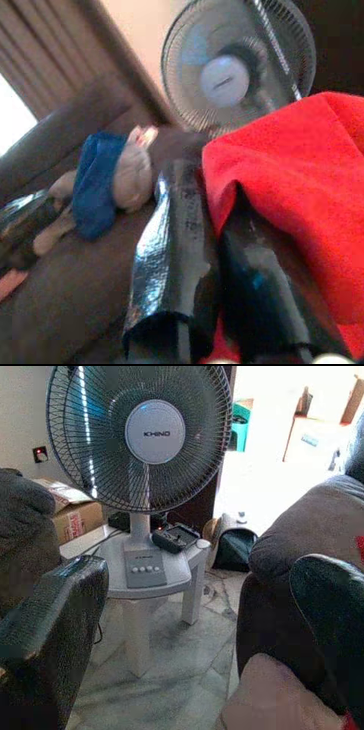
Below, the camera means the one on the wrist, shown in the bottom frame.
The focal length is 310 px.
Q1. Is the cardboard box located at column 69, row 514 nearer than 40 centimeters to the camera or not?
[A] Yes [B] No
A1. B

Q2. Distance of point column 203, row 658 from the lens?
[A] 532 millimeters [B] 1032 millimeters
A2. B

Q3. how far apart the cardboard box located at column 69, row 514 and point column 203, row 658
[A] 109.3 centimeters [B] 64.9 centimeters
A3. B

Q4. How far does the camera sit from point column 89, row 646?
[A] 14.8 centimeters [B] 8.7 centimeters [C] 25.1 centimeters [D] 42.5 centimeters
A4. B

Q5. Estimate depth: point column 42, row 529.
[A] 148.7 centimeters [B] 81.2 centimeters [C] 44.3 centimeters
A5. B

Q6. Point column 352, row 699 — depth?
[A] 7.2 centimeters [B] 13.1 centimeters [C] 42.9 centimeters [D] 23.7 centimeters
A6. A

